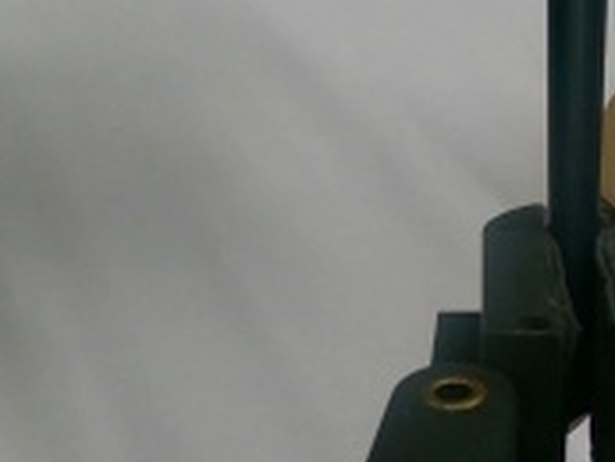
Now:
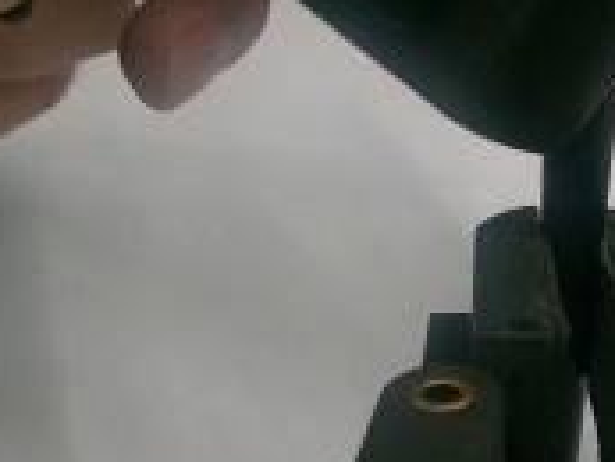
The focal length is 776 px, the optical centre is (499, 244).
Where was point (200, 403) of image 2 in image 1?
out of view
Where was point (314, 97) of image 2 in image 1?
[85, 34]
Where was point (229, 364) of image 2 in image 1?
out of view
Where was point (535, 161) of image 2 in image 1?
[310, 101]
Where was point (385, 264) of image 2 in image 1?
[135, 198]
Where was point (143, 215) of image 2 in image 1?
out of view
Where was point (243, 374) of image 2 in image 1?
out of view
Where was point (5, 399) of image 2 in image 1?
out of view
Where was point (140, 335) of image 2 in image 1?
out of view
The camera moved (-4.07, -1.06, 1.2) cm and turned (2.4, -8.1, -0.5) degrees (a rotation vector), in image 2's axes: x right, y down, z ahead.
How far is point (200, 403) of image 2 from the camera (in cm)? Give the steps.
Match in image 1: out of view, so can't triangulate
Depth ≈ 18.5 cm
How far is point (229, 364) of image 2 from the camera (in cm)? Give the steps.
Match in image 1: out of view, so can't triangulate
Depth ≈ 19.4 cm
